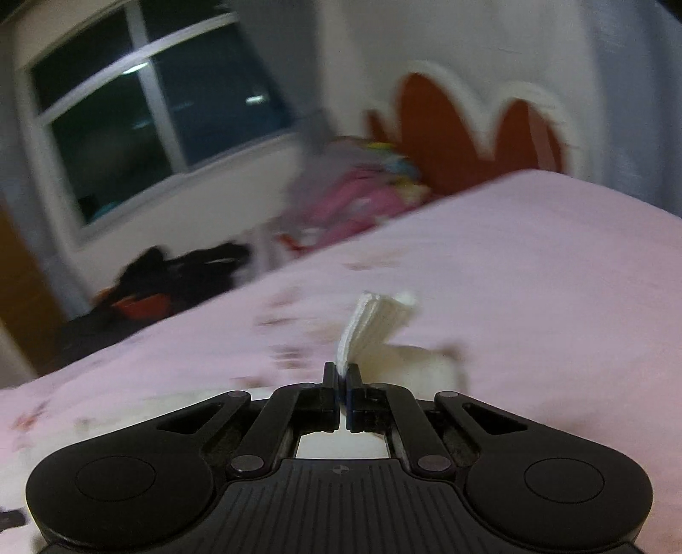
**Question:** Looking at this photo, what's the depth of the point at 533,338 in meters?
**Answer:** Around 0.28 m.

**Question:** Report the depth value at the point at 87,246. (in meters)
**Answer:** Around 1.63 m.

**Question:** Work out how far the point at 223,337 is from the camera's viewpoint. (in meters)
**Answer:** Around 0.44 m.

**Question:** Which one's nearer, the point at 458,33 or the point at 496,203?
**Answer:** The point at 496,203.

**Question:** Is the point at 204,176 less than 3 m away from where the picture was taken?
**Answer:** Yes.

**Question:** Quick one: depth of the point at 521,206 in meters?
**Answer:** Around 0.50 m.

